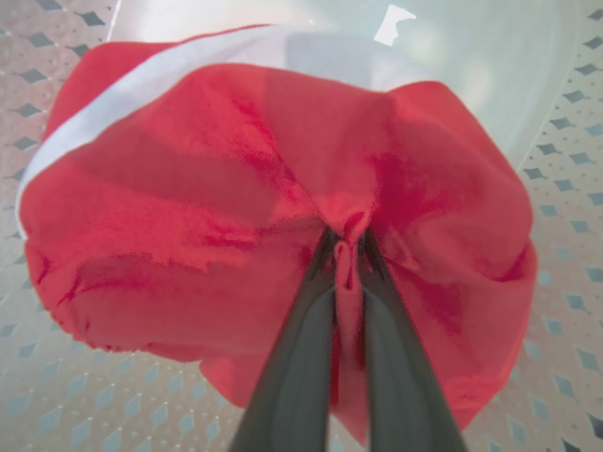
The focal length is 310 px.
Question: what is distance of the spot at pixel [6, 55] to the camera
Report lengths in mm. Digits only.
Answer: 106

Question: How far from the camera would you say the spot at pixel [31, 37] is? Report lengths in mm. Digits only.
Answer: 110

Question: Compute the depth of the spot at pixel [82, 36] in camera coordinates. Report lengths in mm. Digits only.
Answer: 125

